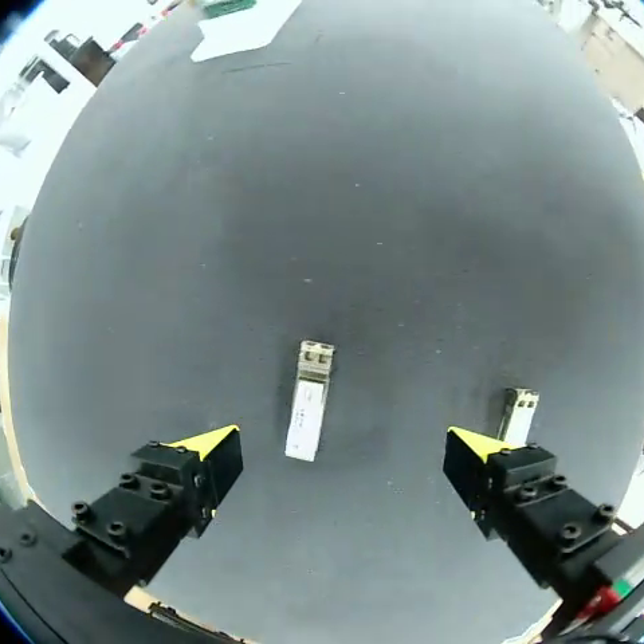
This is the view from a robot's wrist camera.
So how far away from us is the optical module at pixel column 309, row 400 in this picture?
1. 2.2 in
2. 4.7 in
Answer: 2. 4.7 in
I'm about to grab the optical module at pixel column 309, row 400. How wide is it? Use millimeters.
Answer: 15 mm.
